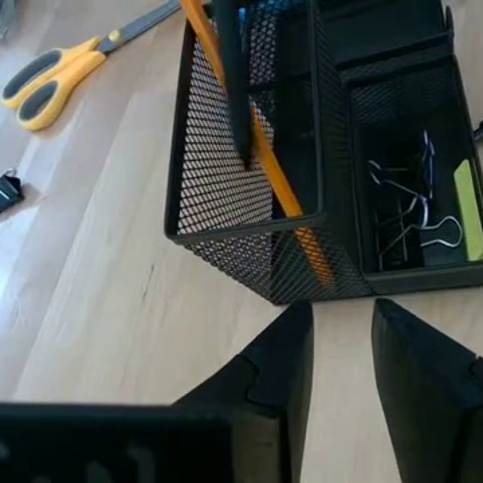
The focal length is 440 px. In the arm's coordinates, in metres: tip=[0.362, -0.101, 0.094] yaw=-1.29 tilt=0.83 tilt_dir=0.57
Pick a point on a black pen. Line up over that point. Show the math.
Black pen: pixel (239, 94)
Spot straight below the gripper: (381, 378)
Gap right in the picture ≈ -0.033 m
Gap up in the picture ≈ 0.092 m
Picture right, in the arm's axes = (cos(yaw), sin(yaw)) = (cos(-1.29), sin(-1.29)) = (0.277, -0.961)
Picture up, in the arm's axes = (-sin(yaw), cos(yaw)) = (0.961, 0.277)
Move = gap right × picture right + gap up × picture up = -0.033 × (0.277, -0.961) + 0.092 × (0.961, 0.277) = (0.079, 0.057) m
Goal = tip + move = (0.362, -0.101) + (0.079, 0.057) = (0.441, -0.044) m
Distance to move = √(0.079² + 0.057²) = 0.097 m
Lined up before moving (within 0.02 m)? 0.097 ≥ 0.02, so no
